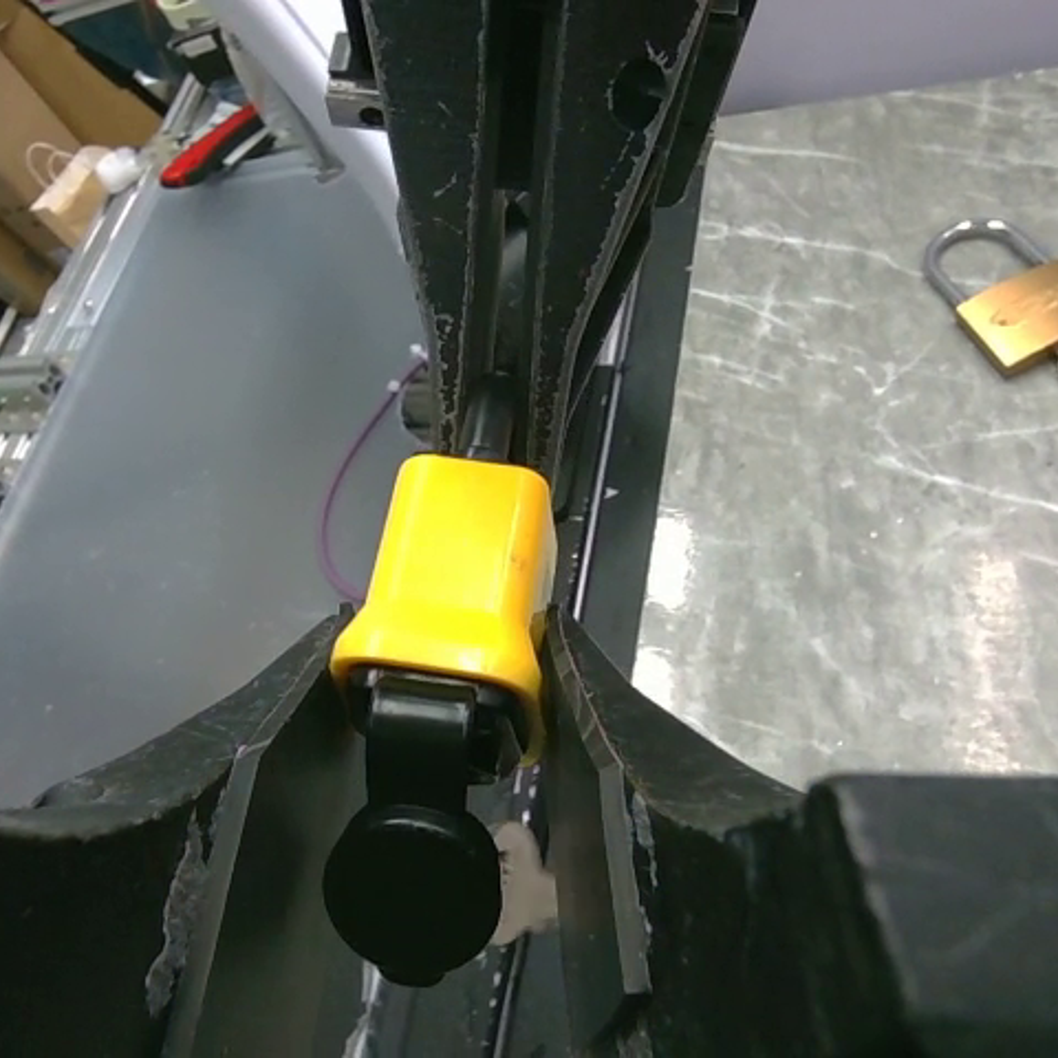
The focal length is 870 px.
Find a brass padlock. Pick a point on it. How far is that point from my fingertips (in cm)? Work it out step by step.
Where the fingertips would meet: pixel (447, 632), depth: about 14.9 cm
Brass padlock: pixel (1048, 307), depth: about 47.0 cm
Ahead = object depth - fingertip depth = 47.0 - 14.9 = 32.1 cm
Right of the fingertips: about 31.7 cm
Down from the fingertips: about -13.7 cm
Total distance = sqrt(ahead^2 + right^2 + down^2) = sqrt(32.1^2 + 31.7^2 + (-13.7)^2) = 47.1 cm
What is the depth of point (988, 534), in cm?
43.9
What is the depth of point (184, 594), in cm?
60.0
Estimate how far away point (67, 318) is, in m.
0.820
